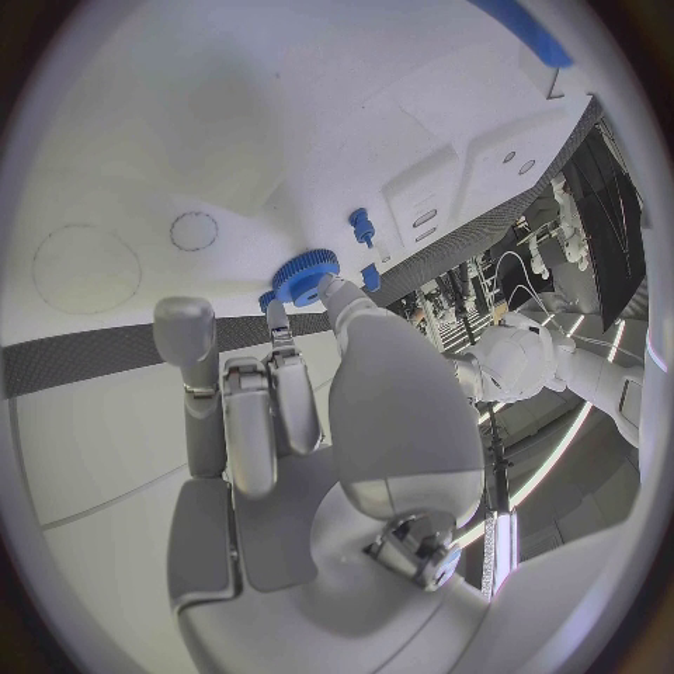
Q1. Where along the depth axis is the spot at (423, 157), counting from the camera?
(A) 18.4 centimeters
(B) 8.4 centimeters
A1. B

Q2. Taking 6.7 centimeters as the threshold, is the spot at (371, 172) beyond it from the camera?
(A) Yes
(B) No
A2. A

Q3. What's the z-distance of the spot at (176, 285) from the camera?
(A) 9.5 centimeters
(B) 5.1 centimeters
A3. A

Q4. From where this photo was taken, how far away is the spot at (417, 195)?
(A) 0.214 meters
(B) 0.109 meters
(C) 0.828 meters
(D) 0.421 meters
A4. B

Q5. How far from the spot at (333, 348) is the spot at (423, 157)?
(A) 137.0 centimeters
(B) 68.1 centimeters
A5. A

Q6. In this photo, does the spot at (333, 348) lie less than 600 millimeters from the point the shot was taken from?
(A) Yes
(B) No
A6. B

